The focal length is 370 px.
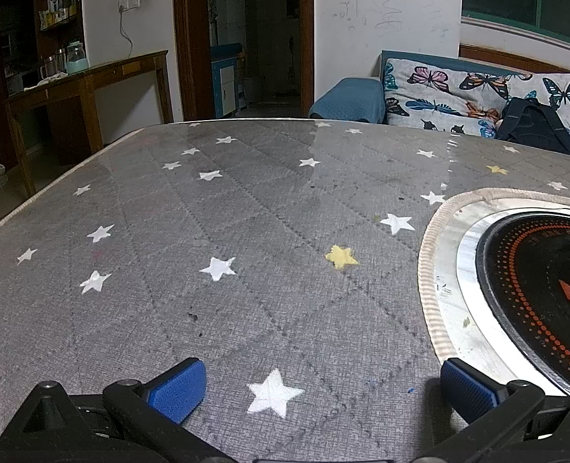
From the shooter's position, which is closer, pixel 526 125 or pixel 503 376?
pixel 503 376

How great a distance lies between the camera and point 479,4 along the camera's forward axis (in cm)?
189.5

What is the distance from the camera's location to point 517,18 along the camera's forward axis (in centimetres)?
183.4

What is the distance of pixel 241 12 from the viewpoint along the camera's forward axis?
357.1 centimetres

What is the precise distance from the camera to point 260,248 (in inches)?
9.15

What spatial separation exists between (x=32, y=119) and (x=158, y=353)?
3974 millimetres

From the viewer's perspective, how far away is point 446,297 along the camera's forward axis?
0.188 meters

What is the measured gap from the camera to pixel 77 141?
254.0cm

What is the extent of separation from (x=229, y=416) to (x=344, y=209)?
182 mm

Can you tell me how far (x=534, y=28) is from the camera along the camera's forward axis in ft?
5.888

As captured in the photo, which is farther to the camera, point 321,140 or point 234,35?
point 234,35

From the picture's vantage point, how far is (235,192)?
308mm

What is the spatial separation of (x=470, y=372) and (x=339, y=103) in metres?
1.213

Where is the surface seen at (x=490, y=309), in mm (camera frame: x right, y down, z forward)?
(115, 42, 179)

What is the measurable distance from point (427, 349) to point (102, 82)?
190.9 cm

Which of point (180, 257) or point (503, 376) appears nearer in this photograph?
point (503, 376)

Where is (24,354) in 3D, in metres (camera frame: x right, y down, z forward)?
(-0.150, 0.063, 0.158)

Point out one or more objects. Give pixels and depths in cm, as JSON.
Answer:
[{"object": "dark bag", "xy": [538, 125], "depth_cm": 125.7}, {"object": "butterfly cover", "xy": [484, 95], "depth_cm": 143.7}, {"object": "wooden desk", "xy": [92, 86], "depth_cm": 150.1}, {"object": "grey star-print table cover", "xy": [224, 223], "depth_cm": 26.3}]
